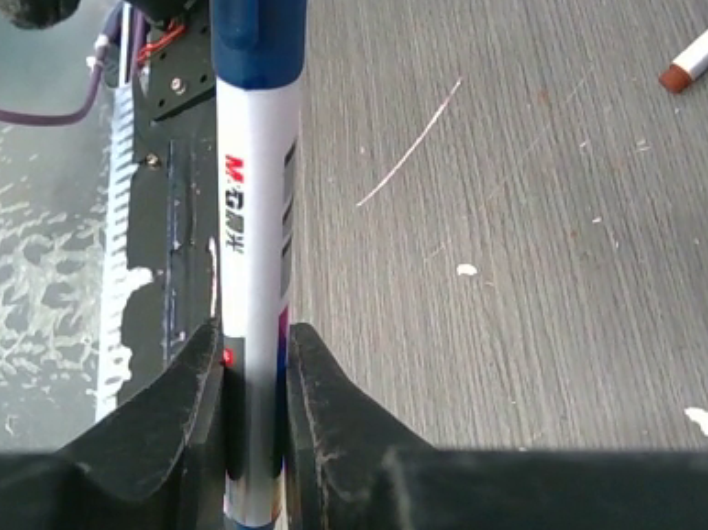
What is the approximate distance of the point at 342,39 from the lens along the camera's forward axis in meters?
0.410

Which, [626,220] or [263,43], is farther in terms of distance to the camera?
[626,220]

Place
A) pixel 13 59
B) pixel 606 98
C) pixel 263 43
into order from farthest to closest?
1. pixel 13 59
2. pixel 606 98
3. pixel 263 43

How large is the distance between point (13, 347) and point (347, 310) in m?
0.296

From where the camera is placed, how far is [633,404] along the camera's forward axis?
272mm

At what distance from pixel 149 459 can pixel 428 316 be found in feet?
0.850

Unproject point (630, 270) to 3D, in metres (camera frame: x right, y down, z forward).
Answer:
(0.103, 0.002, 0.286)

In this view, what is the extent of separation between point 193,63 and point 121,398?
0.732 feet

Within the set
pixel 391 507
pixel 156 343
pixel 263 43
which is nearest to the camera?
pixel 391 507

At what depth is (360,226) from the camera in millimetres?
364

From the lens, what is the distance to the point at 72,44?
1.954ft

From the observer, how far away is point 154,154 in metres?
0.477

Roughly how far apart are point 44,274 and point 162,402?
46.6 centimetres

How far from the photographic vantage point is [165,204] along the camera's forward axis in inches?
17.90

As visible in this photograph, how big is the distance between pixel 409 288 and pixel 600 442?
10.5 centimetres

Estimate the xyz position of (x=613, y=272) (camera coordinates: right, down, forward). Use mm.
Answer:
(98, 3, 289)

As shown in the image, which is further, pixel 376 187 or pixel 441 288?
pixel 376 187

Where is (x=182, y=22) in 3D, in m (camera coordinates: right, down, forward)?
(-0.118, -0.168, 0.485)

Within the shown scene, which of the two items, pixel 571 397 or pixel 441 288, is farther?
pixel 441 288

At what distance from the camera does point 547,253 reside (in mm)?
306

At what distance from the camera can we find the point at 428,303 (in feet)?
1.085

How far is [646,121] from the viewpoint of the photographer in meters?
0.298

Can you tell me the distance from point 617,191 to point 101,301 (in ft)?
1.060
